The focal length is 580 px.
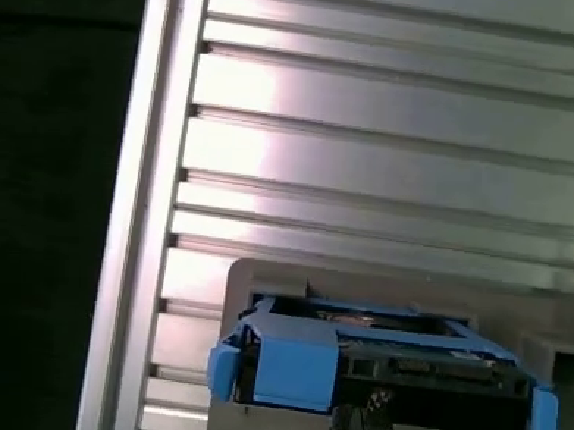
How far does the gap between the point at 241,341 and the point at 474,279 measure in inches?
7.46

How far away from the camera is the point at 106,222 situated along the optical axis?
3.673 feet

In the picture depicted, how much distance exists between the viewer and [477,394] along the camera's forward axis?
0.194 metres

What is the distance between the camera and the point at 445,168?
0.346 metres

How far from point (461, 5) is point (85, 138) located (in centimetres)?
91.4

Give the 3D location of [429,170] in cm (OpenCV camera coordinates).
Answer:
(8.6, -2.7, 34.6)

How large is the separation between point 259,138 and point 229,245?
67mm

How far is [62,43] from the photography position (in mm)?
1122

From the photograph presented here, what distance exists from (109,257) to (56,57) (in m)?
0.898

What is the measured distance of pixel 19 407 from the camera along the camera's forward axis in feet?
3.724

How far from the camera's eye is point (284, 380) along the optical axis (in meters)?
0.193

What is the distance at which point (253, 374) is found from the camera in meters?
0.195

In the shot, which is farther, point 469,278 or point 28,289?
point 28,289

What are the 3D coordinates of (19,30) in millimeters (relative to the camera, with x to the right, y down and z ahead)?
(-509, -354, 1129)

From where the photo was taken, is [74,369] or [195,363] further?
[74,369]

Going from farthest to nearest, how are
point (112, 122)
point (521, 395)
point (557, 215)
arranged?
point (112, 122)
point (557, 215)
point (521, 395)

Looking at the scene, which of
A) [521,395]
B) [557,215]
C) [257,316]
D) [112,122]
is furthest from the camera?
[112,122]

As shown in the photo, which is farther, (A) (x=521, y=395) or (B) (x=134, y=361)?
(B) (x=134, y=361)

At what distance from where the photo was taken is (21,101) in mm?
1129

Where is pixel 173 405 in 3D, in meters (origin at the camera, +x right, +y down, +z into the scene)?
(-0.067, 0.114, 0.354)

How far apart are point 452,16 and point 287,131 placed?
0.405ft

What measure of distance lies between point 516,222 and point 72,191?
949 mm

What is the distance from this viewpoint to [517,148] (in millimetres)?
344
